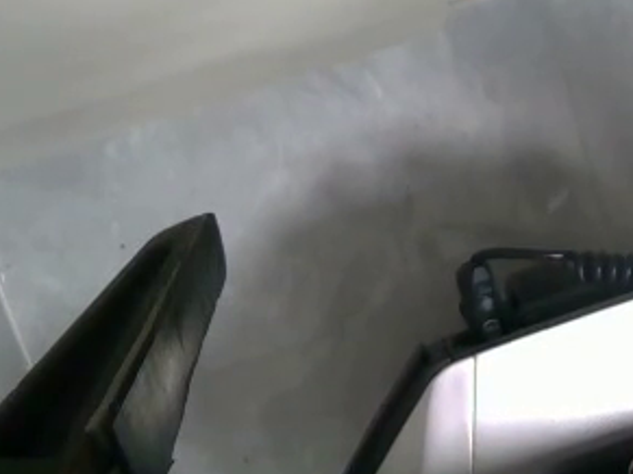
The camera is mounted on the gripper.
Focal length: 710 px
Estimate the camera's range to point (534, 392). About 42.4 centimetres from the camera.
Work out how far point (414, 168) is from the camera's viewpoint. Approximately 64.0 centimetres.
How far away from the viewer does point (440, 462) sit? I'd say 43.3 centimetres.
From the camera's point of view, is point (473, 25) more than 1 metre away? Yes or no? No
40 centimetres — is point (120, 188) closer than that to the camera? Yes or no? No
